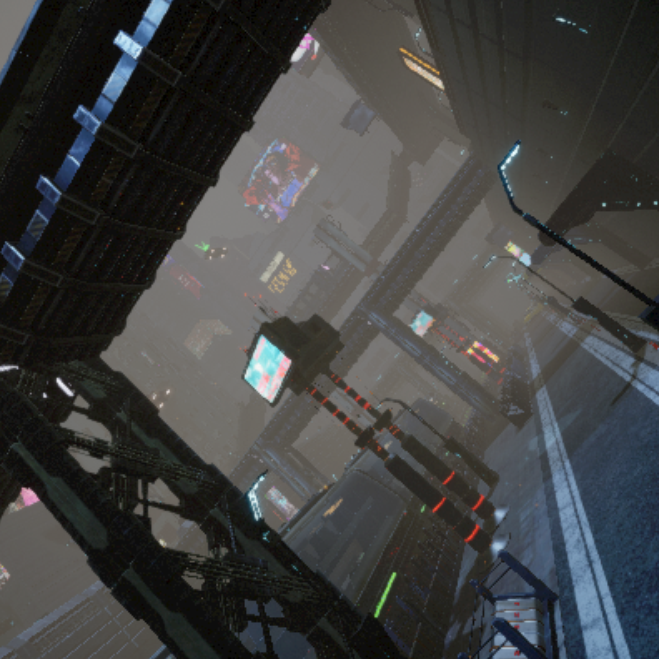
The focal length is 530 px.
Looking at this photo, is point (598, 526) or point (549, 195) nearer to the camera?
point (598, 526)

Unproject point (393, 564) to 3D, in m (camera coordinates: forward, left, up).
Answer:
(18.02, -2.12, -7.81)

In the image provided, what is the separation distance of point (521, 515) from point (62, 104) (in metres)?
15.4

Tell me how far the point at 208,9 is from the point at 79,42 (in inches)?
83.1

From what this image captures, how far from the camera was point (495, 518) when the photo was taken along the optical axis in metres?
17.5

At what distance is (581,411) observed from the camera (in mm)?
18434

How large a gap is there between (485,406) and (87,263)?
33.3 m

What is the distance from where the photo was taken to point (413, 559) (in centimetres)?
1797

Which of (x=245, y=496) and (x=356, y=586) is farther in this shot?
(x=356, y=586)

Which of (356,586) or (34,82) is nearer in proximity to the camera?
(34,82)

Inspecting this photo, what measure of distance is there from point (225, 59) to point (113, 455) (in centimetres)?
735

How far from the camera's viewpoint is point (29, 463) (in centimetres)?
923

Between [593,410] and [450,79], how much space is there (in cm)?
1602

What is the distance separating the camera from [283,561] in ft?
34.9

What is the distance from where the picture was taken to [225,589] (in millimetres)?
9214

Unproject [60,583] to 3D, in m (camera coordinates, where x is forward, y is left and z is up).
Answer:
(49.41, 24.61, -23.15)

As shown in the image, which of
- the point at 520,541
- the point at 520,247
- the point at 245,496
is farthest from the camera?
the point at 520,247

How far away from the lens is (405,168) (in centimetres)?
6245

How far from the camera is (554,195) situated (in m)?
30.7

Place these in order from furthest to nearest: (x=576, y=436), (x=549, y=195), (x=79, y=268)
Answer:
1. (x=549, y=195)
2. (x=576, y=436)
3. (x=79, y=268)

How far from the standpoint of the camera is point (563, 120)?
18709 millimetres

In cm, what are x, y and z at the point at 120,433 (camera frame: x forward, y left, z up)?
(1164, 455, -225)

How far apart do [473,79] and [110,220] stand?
16583mm
